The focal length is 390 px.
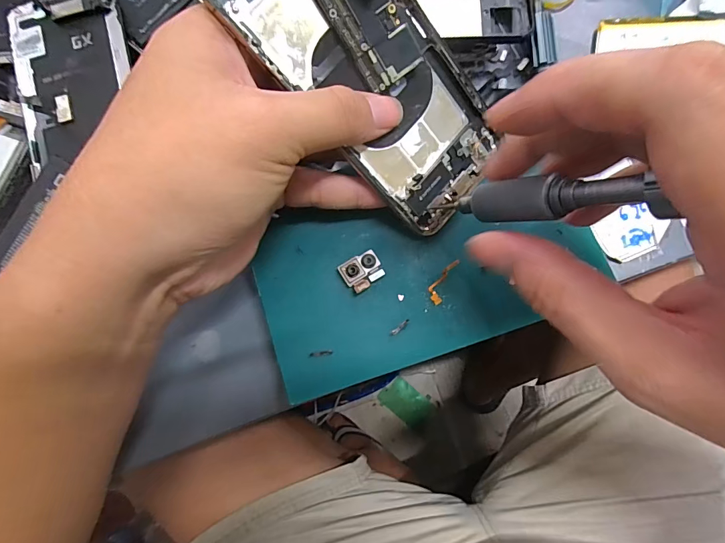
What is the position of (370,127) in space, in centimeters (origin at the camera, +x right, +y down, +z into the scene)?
(0.4, -6.1, 16.7)

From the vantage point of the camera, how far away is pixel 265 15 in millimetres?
154

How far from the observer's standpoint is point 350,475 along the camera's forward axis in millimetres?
429

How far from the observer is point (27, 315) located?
0.12m

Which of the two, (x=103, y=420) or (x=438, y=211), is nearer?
(x=103, y=420)

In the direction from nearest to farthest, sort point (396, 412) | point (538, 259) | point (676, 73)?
point (676, 73)
point (538, 259)
point (396, 412)

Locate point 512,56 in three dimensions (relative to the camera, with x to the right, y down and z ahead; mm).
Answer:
(90, -129, 237)

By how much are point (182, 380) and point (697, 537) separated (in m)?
0.47

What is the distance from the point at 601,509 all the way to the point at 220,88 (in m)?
0.47

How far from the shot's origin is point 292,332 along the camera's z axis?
18.9 centimetres

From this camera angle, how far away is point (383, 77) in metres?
0.17

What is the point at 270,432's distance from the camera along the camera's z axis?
1.357 feet

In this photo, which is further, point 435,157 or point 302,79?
point 435,157

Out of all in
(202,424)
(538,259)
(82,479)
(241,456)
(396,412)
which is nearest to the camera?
(538,259)

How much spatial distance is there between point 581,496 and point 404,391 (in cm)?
50.9

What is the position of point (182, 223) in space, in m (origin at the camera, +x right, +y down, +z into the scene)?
(-0.056, -0.015, 0.124)

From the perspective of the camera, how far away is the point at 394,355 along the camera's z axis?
0.19 meters

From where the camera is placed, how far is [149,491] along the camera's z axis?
39.8 cm

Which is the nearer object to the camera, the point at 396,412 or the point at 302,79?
the point at 302,79

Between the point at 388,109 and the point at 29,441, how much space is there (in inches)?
7.34

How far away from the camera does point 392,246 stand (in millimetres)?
198

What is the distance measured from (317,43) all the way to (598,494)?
0.45 m

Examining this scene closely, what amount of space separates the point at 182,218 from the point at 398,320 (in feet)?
0.35
